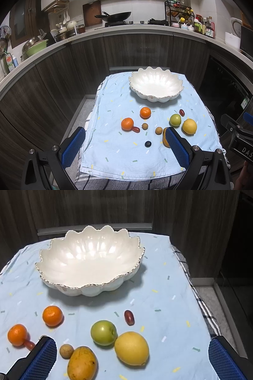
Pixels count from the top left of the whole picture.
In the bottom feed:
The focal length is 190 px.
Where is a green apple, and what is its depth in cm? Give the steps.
Pixel: (103, 332)
Edge pixels: (90, 333), (117, 333)
Apparent size = 117 - 90 = 27 px
Physical size ~ 4.7 cm
Distance = focal length * physical size / apparent size = 190 * 4.7 / 27 = 33.1 cm
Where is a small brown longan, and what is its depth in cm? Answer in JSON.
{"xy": [66, 351], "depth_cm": 30.9}
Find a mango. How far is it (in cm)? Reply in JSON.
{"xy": [82, 365], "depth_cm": 27.7}
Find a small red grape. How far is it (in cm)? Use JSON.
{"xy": [129, 317], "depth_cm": 37.9}
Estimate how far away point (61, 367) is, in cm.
30.1
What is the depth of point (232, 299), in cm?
85.6
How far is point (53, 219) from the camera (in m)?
0.819
